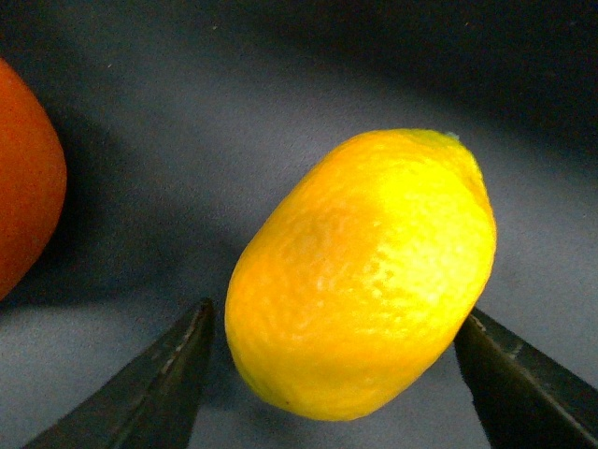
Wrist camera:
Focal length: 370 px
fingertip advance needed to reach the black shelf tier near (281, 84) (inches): 2.4
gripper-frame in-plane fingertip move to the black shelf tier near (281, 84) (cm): 1.4 to the left, then 4.8 up
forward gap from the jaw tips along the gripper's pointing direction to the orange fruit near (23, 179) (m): 0.007
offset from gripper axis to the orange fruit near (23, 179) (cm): 7.4 to the left, then 3.6 up
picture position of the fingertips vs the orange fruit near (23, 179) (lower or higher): lower
